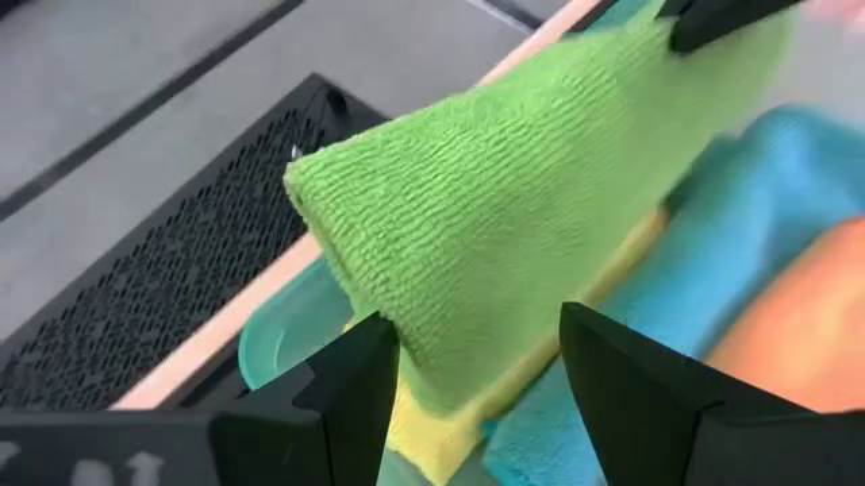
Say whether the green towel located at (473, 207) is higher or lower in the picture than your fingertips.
higher

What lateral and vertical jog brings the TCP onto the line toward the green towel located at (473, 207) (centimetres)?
0.1 left, 2.8 up

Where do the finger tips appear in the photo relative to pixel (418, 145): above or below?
below

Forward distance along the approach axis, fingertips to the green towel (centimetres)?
0.8

